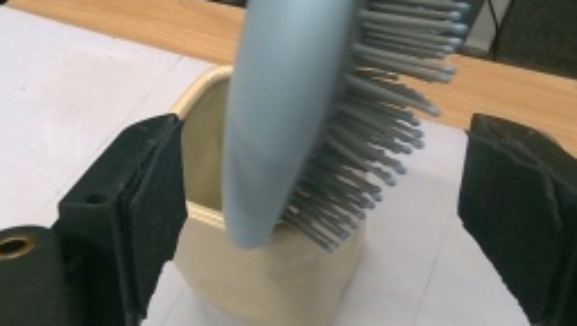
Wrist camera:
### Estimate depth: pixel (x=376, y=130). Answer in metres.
Approximately 0.126 metres.

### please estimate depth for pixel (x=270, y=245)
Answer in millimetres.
The depth is 171 millimetres.

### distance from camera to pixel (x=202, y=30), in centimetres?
It's about 46.1 centimetres away.

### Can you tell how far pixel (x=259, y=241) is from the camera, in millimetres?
It's roughly 150 millimetres from the lens.

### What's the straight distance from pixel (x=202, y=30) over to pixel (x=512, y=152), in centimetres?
Best guess: 41.0 centimetres.

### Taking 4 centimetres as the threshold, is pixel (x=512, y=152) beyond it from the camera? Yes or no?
yes

